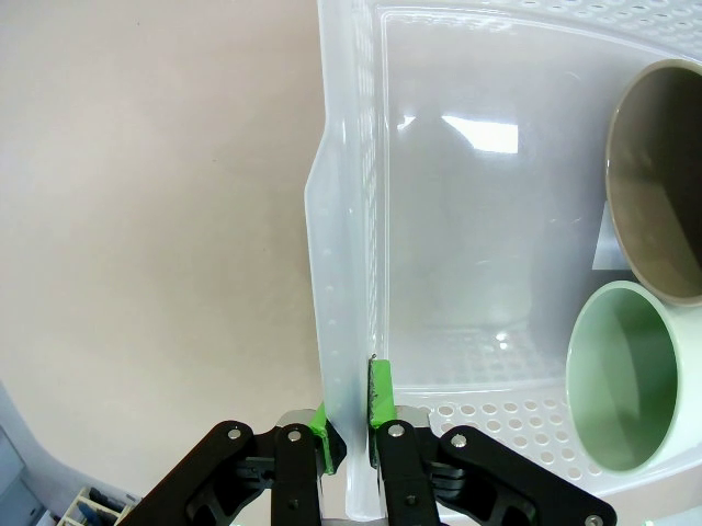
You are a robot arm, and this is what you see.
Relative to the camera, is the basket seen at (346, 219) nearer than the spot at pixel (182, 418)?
Yes
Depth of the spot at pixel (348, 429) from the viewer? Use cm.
11.3 cm
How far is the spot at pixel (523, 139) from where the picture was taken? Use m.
0.167 m
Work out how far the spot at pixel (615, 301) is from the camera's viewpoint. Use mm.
167 mm
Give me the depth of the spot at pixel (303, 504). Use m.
0.077 m
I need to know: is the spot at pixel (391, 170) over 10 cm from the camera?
Yes
